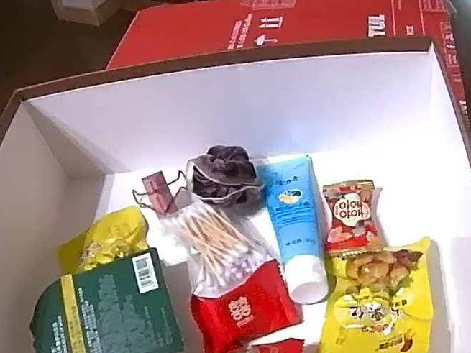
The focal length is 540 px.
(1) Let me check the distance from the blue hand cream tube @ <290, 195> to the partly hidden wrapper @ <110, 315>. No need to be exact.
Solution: 17 cm
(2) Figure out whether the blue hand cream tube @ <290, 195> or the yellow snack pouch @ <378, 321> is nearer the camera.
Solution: The yellow snack pouch
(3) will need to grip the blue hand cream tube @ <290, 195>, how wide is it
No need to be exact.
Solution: 3 cm
